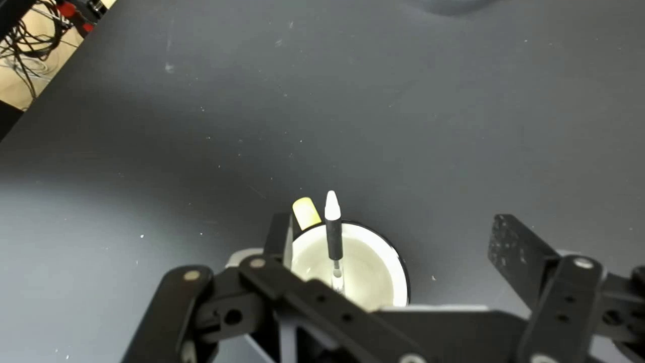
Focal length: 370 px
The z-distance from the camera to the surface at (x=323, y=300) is 9.0 centimetres.
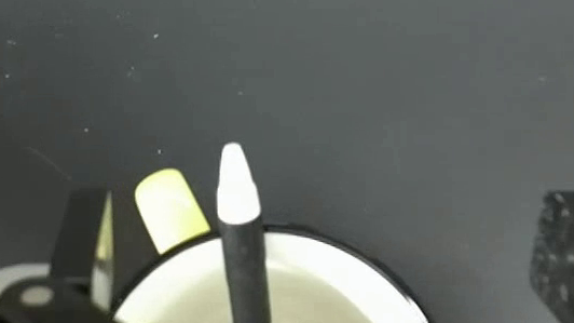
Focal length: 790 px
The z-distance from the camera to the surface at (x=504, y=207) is 30.1 centimetres.
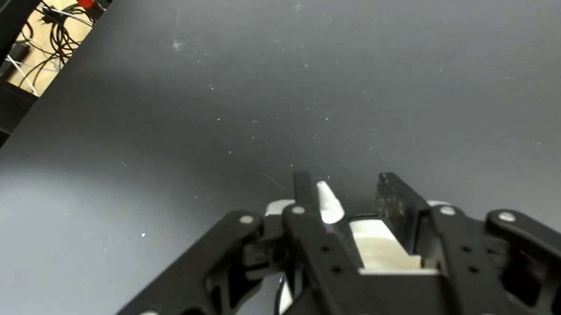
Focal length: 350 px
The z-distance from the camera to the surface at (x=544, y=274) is 10.2 centimetres.
